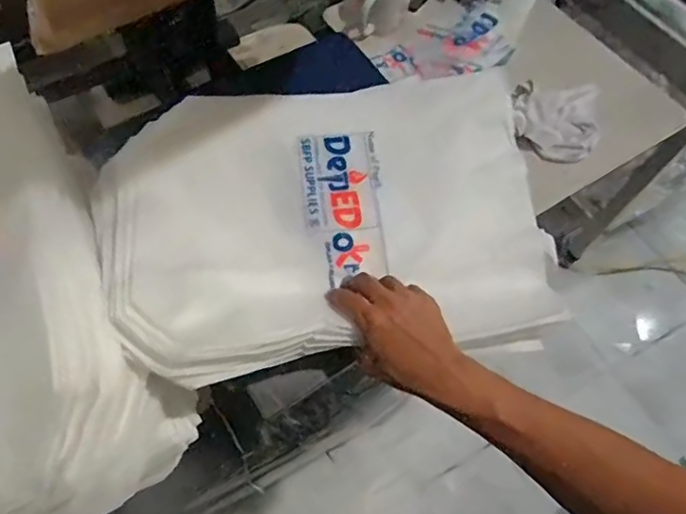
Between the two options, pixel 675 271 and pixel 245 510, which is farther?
pixel 675 271

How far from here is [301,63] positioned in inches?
32.46

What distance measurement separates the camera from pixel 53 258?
0.48 m

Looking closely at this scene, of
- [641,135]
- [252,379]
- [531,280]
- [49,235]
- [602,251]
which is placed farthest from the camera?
[602,251]

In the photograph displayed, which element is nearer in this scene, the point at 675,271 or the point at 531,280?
the point at 531,280

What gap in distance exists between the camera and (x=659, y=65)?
1.20m

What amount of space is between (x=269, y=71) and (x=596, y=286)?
123.0 centimetres

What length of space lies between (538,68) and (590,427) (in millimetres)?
817

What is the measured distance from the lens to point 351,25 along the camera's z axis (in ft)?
3.18

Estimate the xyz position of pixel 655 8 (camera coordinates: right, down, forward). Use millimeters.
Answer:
(602, -482, 1099)

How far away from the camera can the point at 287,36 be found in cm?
94.4

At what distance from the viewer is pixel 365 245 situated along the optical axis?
0.62m

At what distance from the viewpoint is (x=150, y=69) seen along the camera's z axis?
828 millimetres

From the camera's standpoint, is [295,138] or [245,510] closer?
[295,138]

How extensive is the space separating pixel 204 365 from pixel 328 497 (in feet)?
2.98

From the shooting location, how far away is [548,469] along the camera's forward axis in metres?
0.46

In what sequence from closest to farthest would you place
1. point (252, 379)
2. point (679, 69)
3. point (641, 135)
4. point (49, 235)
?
point (49, 235)
point (252, 379)
point (641, 135)
point (679, 69)

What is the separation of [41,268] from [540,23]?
0.97 meters

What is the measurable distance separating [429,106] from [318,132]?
0.13 meters

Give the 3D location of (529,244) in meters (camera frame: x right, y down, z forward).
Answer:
(0.207, -0.014, 0.625)

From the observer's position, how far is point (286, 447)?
1.03 metres

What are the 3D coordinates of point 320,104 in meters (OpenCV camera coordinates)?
(-0.028, -0.187, 0.662)

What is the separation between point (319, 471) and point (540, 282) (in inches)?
34.22
